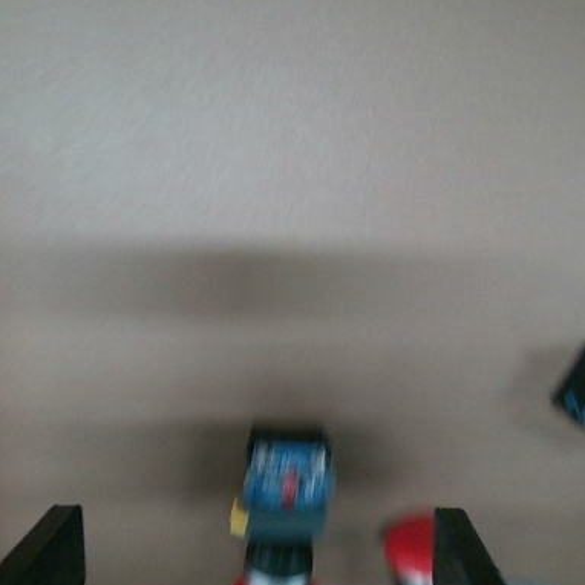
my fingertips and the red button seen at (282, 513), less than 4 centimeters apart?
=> No
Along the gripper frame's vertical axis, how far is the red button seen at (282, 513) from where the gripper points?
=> Down by 3.2 centimeters
